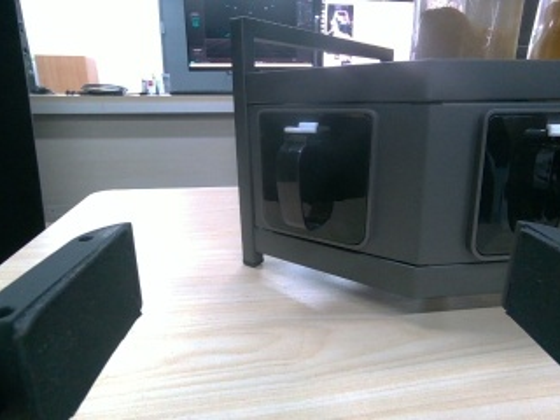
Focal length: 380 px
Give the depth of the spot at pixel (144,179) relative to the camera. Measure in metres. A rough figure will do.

1.6 metres.

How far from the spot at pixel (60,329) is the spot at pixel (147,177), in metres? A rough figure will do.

1.6 metres.

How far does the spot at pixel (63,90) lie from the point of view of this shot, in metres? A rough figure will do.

3.4 metres.

